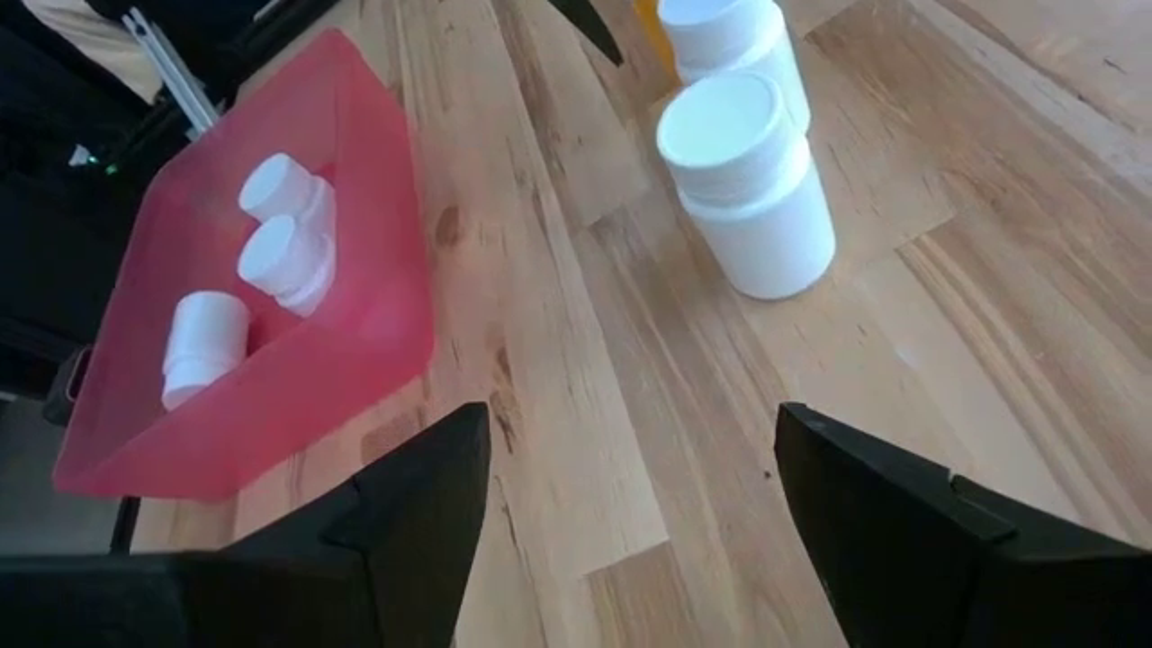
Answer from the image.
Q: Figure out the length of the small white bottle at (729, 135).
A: around 76mm
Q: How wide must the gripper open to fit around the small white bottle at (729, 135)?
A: around 37mm
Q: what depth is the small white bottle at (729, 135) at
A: around 155mm
